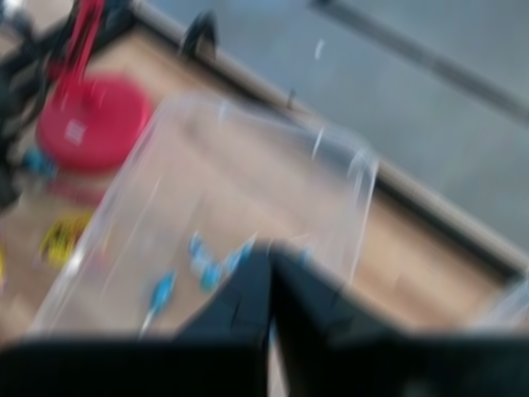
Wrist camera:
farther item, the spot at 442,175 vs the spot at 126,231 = The spot at 442,175.
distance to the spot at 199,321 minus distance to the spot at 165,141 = -0.40 meters.
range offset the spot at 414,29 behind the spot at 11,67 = 1.40 meters.
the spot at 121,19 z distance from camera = 0.54 meters.
